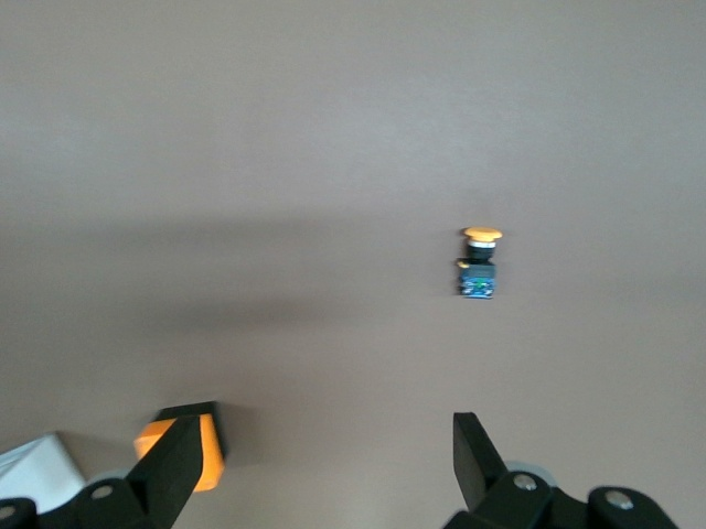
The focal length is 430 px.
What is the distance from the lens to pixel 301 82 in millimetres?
459

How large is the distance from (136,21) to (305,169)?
0.231 metres

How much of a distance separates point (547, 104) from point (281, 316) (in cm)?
38.7

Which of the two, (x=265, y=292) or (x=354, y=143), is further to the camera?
(x=265, y=292)

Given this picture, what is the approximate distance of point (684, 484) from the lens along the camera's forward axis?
0.571 meters

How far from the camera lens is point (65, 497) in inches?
20.18

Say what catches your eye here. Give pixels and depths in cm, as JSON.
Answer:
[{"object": "cabinet", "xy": [33, 468], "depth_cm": 48.7}]

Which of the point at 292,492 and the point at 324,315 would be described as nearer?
the point at 324,315

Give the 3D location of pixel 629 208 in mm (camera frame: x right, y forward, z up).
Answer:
(319, 493, 67)

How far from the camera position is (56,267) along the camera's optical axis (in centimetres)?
49.6

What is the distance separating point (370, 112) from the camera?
466 millimetres

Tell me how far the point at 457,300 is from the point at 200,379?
1.085 ft

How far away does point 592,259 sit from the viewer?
505 mm

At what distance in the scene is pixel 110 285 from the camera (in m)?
0.502

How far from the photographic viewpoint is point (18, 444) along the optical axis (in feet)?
1.777

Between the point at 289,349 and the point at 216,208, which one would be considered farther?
the point at 289,349

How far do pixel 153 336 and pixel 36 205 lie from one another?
7.78 inches

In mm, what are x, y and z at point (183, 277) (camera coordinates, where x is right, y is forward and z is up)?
(-202, 501, -13)
